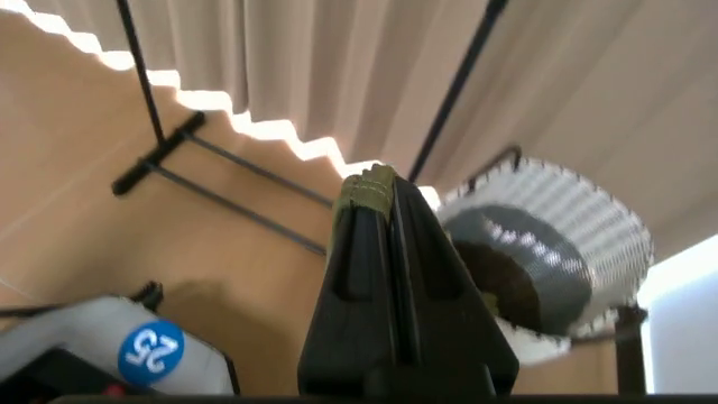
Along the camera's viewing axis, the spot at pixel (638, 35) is 70.8 cm out.
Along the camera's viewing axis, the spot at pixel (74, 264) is 87.1 cm out.
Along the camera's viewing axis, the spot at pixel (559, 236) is 83.6 cm out.
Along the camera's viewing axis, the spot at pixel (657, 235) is 97.8 cm out.
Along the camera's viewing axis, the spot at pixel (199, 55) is 105.4 cm out.
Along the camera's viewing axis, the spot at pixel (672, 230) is 94.0 cm out.
